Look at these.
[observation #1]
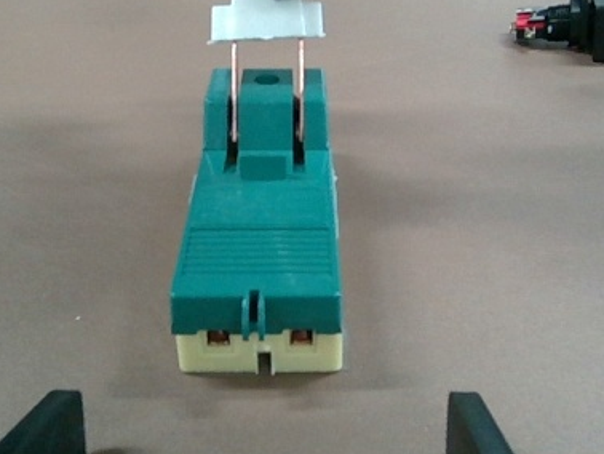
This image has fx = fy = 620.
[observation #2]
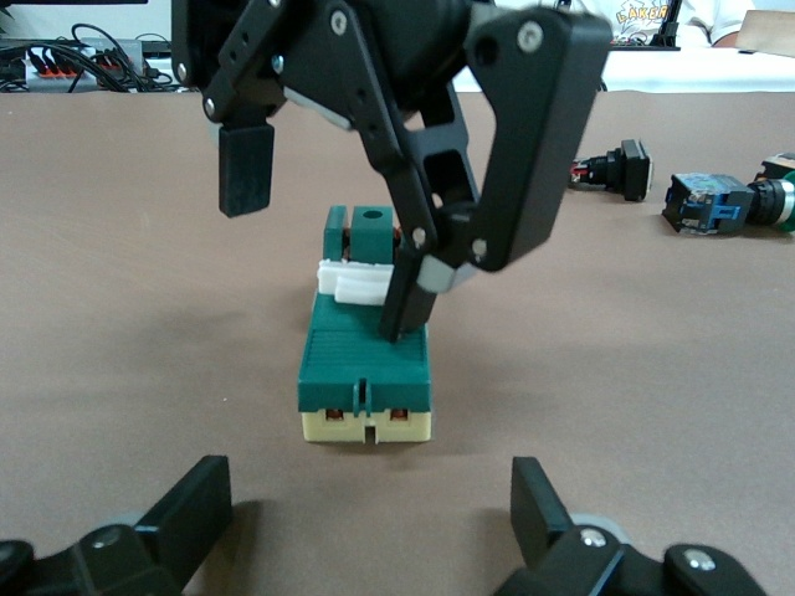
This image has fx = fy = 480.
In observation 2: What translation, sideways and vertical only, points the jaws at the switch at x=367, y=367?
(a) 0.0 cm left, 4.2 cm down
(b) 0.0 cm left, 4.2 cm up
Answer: (b)
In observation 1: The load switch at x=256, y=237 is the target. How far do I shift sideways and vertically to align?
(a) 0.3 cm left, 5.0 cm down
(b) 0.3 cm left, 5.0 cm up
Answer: (b)
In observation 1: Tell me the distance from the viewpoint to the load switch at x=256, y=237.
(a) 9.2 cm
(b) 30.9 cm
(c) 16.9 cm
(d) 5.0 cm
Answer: (c)
